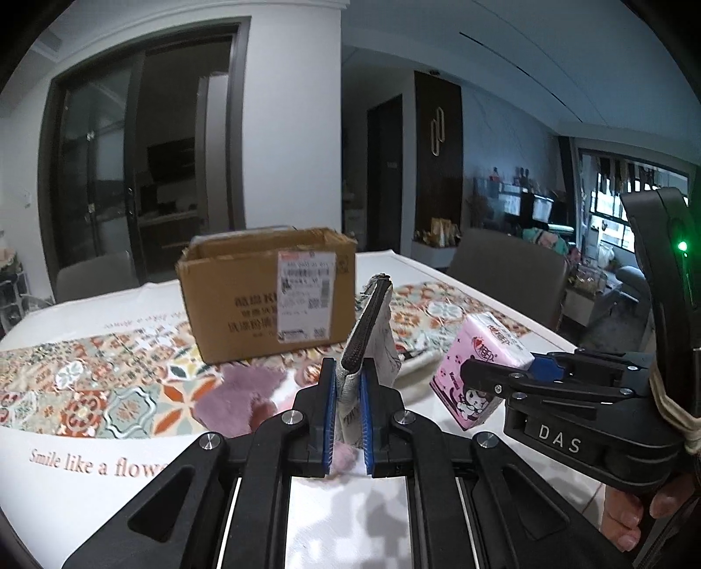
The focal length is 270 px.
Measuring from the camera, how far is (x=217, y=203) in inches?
57.87

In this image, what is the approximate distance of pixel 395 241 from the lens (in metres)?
3.21

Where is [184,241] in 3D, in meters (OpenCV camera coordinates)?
(-2.056, -0.711, 2.902)

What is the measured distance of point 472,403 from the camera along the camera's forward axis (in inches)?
6.38

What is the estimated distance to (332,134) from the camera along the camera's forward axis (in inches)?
55.77

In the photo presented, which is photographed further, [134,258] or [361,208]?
[361,208]

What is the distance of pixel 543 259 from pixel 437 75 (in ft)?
9.58

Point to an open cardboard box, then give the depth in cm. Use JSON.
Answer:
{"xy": [267, 293], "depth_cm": 33.0}

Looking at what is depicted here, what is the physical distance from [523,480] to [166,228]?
3.70 metres

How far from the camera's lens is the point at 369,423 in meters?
0.08

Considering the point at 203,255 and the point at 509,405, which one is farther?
the point at 203,255

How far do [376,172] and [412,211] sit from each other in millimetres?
1014

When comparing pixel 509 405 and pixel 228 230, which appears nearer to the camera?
pixel 509 405

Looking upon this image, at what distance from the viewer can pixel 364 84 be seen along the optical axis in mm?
2646

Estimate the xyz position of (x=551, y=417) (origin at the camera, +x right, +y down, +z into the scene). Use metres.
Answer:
(0.079, 0.046, 0.074)

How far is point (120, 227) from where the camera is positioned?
7.000 ft

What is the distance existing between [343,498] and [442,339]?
294 mm

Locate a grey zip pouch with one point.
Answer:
[367,333]

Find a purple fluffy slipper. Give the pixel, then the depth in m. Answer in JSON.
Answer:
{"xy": [237, 394], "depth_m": 0.240}

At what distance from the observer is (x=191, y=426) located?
0.24 m
